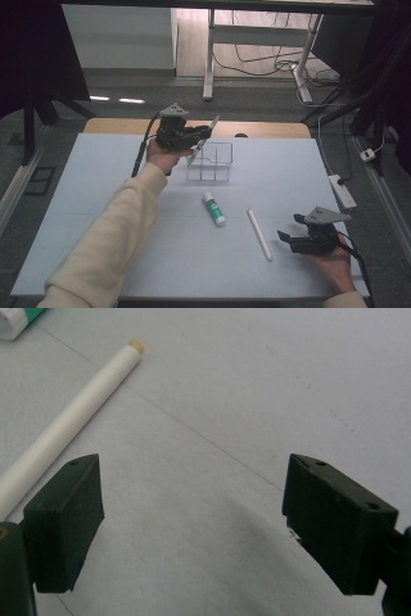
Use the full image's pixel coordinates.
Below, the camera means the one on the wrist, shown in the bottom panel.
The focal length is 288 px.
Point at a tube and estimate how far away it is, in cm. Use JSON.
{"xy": [53, 438], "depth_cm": 13.1}
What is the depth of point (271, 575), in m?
0.112
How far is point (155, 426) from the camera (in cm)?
15.0
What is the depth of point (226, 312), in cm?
21.0
